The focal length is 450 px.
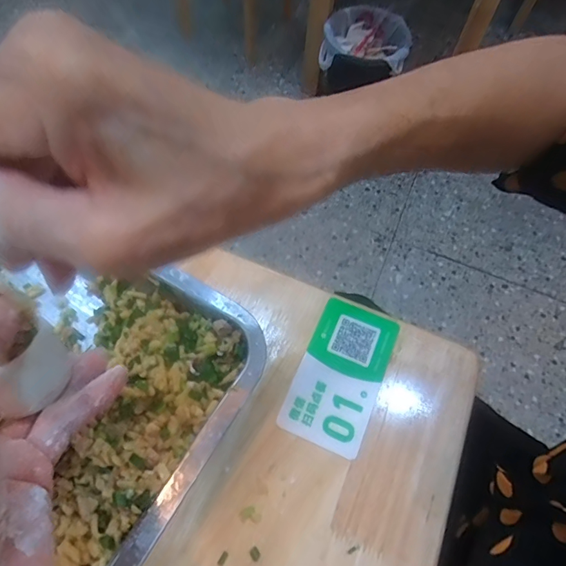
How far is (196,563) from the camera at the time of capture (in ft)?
0.890

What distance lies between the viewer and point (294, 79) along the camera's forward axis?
1.598 meters

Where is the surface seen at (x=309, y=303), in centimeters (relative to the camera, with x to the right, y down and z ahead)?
(2.1, 1.7, 35.5)

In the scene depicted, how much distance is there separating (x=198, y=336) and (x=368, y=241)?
994mm

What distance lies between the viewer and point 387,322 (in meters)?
0.349

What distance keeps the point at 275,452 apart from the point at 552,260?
1.218m

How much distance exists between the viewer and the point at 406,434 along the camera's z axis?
31.2 cm

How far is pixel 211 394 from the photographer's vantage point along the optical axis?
0.276 metres

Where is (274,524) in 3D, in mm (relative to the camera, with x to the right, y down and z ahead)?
(-6, 153, 284)

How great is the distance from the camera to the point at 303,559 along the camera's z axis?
0.276 m

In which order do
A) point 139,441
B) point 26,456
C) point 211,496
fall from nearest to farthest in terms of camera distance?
point 26,456 → point 139,441 → point 211,496

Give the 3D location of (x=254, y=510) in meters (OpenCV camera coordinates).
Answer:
(-0.018, 0.146, 0.287)

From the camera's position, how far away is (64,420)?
0.704ft

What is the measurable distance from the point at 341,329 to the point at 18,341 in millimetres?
219

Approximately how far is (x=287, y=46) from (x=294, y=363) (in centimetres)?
158.2

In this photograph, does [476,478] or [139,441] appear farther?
[476,478]

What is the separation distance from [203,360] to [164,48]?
1576 mm

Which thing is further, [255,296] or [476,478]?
[476,478]

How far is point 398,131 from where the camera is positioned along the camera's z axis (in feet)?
0.603

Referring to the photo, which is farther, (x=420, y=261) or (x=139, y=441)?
(x=420, y=261)

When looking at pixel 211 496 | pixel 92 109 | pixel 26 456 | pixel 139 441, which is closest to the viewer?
pixel 92 109

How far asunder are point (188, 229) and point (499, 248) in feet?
4.287

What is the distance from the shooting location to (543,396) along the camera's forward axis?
108.7 centimetres
